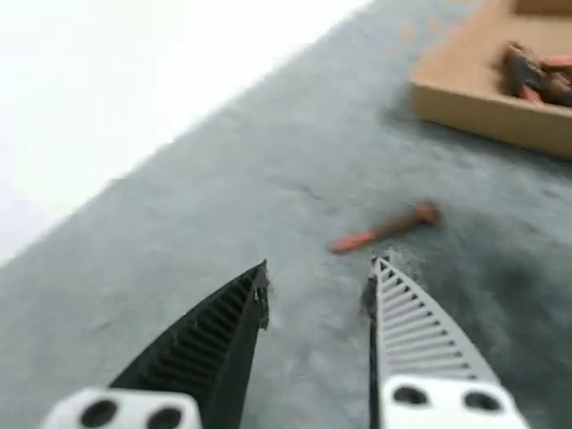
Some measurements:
- From this vantage point, how far off is the single copper-coloured bolt at column 384, row 229?
- 0.271 m.
- Using depth, how far is the point at column 475, row 275 from the single copper-coloured bolt at column 384, row 229?
- 0.061 m.
- Find the distance between the cardboard box at column 483, row 112 and the point at column 205, row 149.
- 0.254 m.
- Which is at less depth: the point at column 402, row 104 or the cardboard box at column 483, row 112?
- The cardboard box at column 483, row 112.
- Let me know the depth of the point at column 345, row 270.
- 0.271 m.
- Depth to the point at column 498, row 96, please.
- 0.259 m.
- Is the point at column 475, row 275 or is the point at column 205, row 149 the farther one from the camera?
- The point at column 205, row 149.
- How far would I have to move to get from the point at column 402, row 104 to the point at column 532, row 201 in a straight line?
- 0.137 m.
